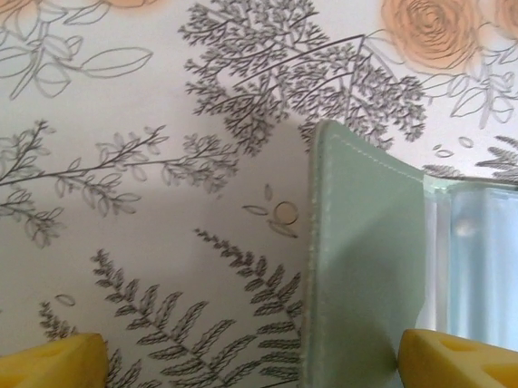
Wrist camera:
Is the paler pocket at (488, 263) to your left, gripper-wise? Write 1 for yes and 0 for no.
0
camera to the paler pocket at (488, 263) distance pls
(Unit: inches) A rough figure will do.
5
